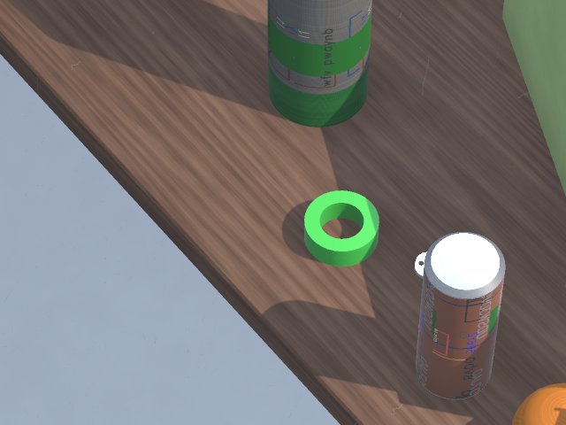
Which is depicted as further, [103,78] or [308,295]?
[103,78]

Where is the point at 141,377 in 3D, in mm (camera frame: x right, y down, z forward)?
(-155, 180, 2592)

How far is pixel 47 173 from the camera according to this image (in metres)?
2.75

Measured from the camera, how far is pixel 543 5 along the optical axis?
171.8 centimetres

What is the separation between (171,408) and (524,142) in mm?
886

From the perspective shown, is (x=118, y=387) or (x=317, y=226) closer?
(x=317, y=226)

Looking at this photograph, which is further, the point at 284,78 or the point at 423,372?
the point at 284,78

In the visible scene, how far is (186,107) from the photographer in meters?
1.80

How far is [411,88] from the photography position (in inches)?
71.25

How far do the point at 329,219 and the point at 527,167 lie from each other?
0.15 meters

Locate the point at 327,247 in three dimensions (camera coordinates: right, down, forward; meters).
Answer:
(0.032, 0.025, 1.700)

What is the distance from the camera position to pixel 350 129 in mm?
1786

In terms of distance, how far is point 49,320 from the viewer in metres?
2.63

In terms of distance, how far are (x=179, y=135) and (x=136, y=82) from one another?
6.1cm

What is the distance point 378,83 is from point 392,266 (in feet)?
0.56

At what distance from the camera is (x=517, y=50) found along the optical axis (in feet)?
5.97

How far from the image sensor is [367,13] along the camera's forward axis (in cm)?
171.4

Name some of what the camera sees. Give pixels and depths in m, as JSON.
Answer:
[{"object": "can", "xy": [459, 314], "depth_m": 1.557}]
